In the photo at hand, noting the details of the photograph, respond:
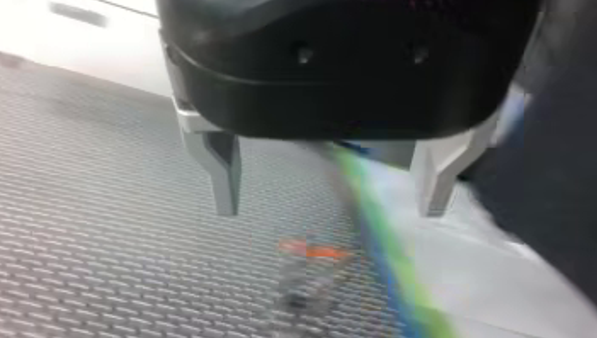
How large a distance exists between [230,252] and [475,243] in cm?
44.0

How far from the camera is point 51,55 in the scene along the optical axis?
0.877m

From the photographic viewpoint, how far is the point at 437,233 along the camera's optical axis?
0.776 meters

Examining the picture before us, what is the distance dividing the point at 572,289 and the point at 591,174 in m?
0.181

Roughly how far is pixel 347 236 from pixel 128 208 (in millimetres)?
269

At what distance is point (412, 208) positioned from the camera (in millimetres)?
818

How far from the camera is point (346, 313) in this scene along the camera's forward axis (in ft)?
1.662

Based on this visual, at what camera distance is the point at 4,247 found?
43.2 centimetres

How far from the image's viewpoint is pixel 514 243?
0.891 m

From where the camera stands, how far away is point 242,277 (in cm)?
50.4

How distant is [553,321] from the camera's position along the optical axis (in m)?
0.650

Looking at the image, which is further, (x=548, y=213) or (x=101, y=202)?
(x=548, y=213)

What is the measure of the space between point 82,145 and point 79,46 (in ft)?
1.454

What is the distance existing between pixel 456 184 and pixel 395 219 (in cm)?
32.1

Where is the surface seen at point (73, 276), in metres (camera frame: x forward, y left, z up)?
(0.429, 0.187, -0.089)

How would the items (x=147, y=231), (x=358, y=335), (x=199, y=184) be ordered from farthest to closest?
(x=199, y=184)
(x=147, y=231)
(x=358, y=335)

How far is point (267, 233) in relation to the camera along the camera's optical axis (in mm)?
592

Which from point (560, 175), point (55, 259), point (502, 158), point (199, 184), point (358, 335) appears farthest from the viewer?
point (502, 158)

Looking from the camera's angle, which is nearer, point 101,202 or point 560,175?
point 101,202

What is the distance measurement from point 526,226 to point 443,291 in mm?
360

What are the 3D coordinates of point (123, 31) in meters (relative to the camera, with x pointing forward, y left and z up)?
(1.236, 0.418, 0.329)

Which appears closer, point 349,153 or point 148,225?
point 148,225

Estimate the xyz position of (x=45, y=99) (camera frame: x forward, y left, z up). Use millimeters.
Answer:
(710, 348, 96)
